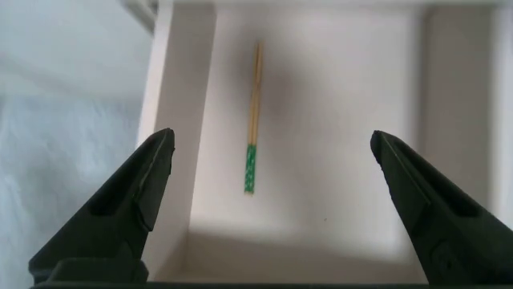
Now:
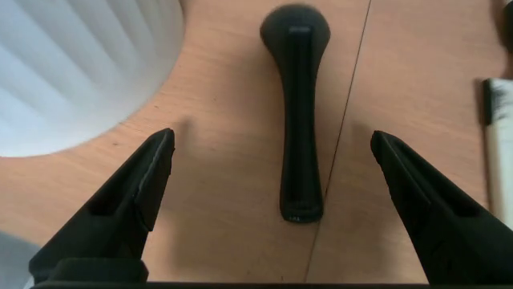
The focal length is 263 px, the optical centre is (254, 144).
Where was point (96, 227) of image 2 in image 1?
on the gripper
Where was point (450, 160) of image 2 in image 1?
out of view
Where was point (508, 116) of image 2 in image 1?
out of view
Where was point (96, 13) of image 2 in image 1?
out of view
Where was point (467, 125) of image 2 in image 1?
out of view
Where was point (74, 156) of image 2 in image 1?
out of view
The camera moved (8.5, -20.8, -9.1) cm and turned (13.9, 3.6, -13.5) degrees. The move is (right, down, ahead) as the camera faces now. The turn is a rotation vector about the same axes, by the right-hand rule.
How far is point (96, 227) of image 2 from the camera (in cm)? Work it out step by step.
Same point in image 1: it moves with the camera, so can't triangulate
Depth ~ 7.1 cm
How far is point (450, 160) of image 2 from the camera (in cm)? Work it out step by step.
Same point in image 1: out of view, so can't triangulate
Depth ~ 17.0 cm
